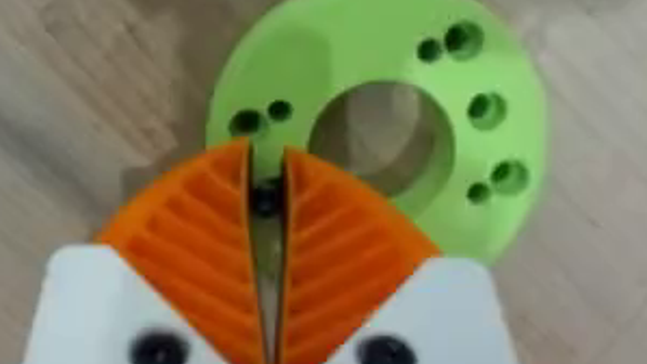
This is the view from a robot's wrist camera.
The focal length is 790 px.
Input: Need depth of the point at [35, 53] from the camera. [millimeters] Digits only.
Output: 200
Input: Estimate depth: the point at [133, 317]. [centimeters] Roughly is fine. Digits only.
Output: 14
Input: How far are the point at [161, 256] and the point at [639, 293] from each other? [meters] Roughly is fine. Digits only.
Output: 0.16
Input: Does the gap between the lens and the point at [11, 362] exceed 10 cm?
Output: yes
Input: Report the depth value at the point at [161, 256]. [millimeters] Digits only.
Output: 159
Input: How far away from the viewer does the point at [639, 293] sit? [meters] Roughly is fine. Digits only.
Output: 0.25
